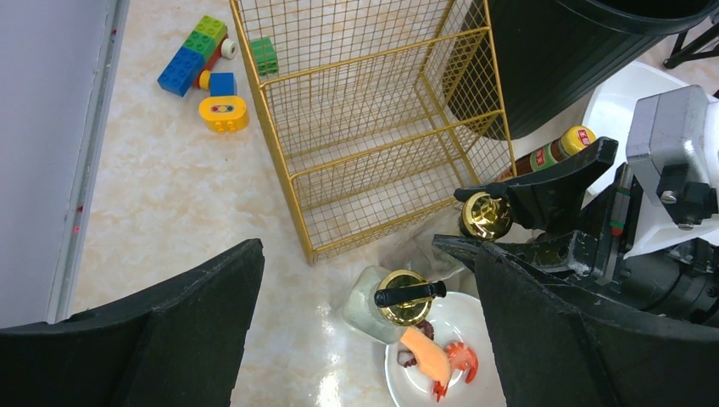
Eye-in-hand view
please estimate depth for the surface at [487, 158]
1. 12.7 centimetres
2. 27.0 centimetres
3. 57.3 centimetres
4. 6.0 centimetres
3. 57.3 centimetres
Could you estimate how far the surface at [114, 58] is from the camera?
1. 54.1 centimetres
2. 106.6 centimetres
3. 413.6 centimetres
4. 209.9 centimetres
1. 54.1 centimetres
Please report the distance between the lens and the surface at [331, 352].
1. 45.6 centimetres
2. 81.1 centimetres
1. 45.6 centimetres
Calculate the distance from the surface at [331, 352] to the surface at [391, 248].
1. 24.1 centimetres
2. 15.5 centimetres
2. 15.5 centimetres
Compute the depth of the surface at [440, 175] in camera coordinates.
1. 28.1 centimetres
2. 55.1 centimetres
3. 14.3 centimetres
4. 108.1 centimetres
2. 55.1 centimetres
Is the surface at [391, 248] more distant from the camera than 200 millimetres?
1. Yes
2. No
1. Yes
